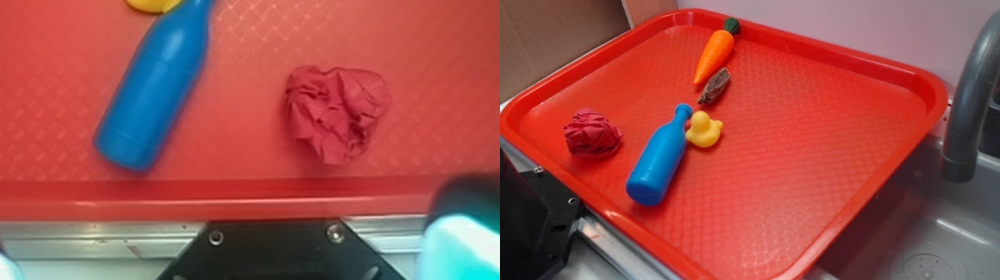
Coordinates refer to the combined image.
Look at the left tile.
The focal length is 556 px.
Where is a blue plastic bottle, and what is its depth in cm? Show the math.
Location: (161, 71)
Edges: (139, 49), (196, 78)
Size in pixels = √((196 − 139)² + (78 − 49)²) = 64 px
Real size ≈ 3.1 cm
Distance from the camera = focal length × real size ÷ size in pixels = 556 × 3.1 ÷ 64 = 26.9 cm
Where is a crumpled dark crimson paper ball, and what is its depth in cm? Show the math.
Location: (334, 111)
Edges: (333, 165), (338, 68)
Size in pixels = √((338 − 333)² + (165 − 68)²) = 97 px
Real size ≈ 4.5 cm
Distance from the camera = focal length × real size ÷ size in pixels = 556 × 4.5 ÷ 97 = 25.8 cm
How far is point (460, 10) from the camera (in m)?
0.300
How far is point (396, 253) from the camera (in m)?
0.285
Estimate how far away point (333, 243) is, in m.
0.272
